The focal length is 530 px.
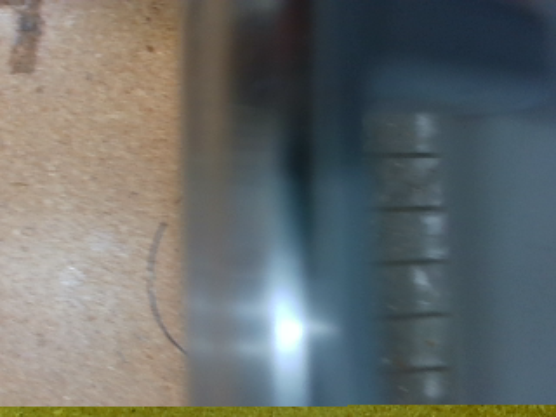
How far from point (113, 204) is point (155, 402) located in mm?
110

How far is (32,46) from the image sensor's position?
268 millimetres

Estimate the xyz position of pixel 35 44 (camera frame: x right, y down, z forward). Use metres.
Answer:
(-0.125, -0.081, 0.268)

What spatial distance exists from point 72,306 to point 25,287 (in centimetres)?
2.5

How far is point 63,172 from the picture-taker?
0.901 ft

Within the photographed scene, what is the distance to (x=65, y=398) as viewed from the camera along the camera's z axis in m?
0.280

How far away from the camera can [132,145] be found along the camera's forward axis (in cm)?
28.3

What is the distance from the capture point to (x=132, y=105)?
28.2 cm

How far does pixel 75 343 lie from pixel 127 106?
12.7cm

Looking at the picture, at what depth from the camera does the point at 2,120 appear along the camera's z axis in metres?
0.266

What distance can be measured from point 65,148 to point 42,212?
3.5 cm

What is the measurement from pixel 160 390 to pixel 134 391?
0.045 ft

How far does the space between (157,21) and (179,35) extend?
0.043 ft

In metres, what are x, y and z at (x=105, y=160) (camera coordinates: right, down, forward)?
(-0.095, -0.024, 0.279)

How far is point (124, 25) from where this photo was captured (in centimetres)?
27.8

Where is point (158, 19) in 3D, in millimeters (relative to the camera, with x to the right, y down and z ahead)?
(-67, -98, 283)

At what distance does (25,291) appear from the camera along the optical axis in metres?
0.273

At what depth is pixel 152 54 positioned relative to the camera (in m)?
0.283
